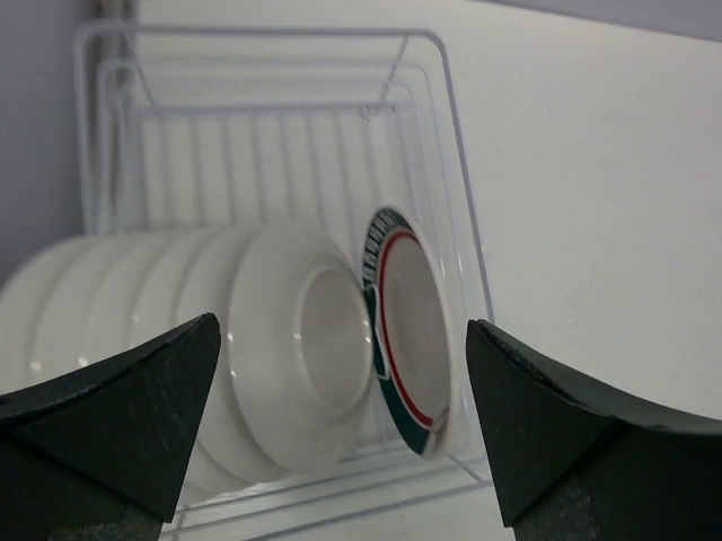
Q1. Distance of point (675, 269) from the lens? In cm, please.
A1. 56.4 centimetres

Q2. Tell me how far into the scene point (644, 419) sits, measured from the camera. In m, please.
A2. 0.067 metres

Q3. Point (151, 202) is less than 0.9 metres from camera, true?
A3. Yes

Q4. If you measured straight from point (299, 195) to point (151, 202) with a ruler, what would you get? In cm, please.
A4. 14.6 centimetres

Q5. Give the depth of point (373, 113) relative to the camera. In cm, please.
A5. 50.4 centimetres

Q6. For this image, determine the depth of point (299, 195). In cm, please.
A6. 46.8 centimetres

